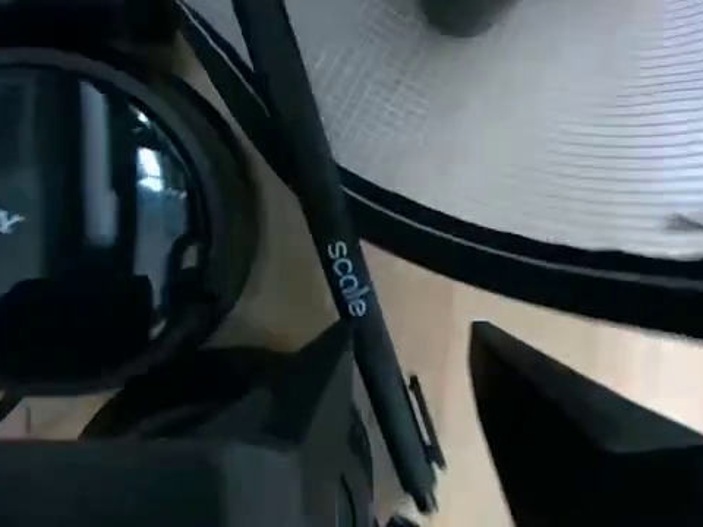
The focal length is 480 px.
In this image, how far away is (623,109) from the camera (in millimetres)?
131

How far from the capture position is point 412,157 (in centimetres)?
12.4

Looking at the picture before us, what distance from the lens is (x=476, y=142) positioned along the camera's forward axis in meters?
0.126

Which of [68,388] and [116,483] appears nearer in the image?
[116,483]

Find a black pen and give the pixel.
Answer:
[339,278]

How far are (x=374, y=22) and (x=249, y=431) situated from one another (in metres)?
0.102

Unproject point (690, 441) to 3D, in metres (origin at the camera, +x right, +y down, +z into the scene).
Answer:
(0.042, 0.022, 0.055)

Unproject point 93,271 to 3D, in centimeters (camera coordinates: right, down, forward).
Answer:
(-5.0, 0.2, 9.5)

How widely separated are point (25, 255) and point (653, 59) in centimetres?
16.3

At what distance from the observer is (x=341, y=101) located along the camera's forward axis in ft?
0.390

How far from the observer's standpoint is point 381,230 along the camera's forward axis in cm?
12.0

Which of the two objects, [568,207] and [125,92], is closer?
[125,92]

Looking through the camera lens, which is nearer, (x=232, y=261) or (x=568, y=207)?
(x=232, y=261)

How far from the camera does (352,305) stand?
0.346 feet

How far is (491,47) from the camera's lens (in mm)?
123

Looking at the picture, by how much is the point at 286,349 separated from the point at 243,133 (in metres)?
0.055

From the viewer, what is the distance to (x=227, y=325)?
0.123 m

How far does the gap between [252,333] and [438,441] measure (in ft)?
0.207
